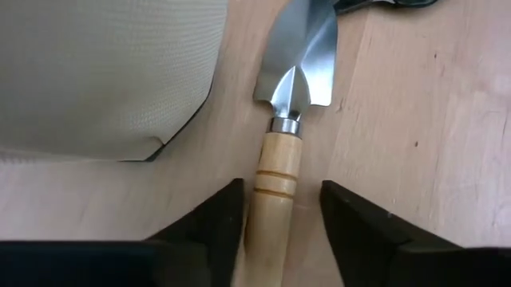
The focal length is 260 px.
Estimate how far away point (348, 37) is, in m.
0.115
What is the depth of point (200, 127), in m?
0.107
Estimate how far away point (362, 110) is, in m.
0.108
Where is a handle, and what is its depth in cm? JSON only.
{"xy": [268, 222], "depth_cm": 9.6}
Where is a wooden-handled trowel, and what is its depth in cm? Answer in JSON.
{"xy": [295, 79], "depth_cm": 10.5}
